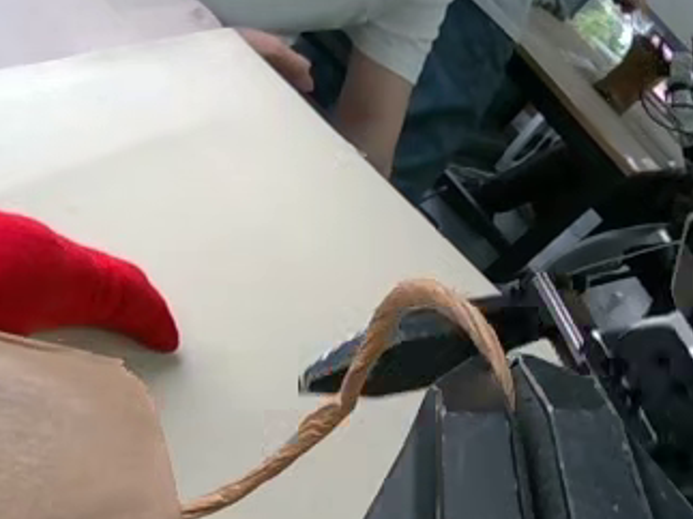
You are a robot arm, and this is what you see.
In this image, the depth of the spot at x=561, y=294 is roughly 0.247 metres.
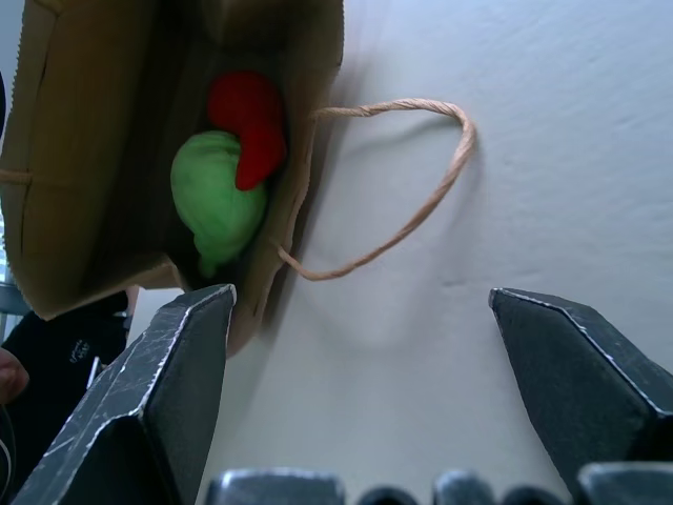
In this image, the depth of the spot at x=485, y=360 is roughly 0.110 metres.
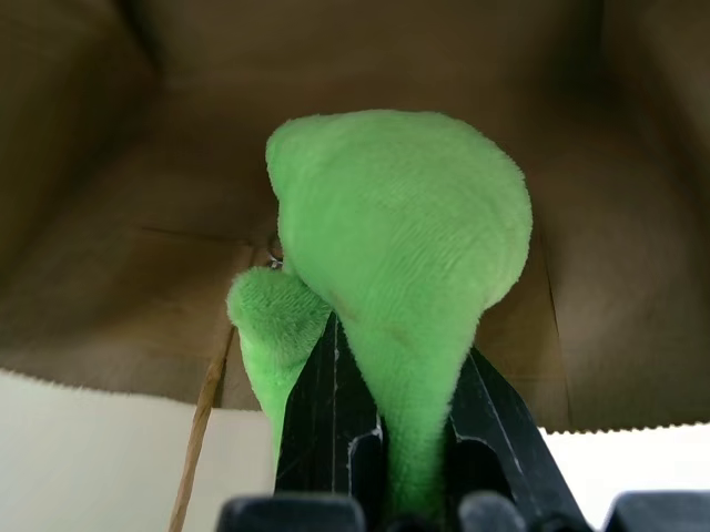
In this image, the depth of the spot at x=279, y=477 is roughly 0.057 metres.
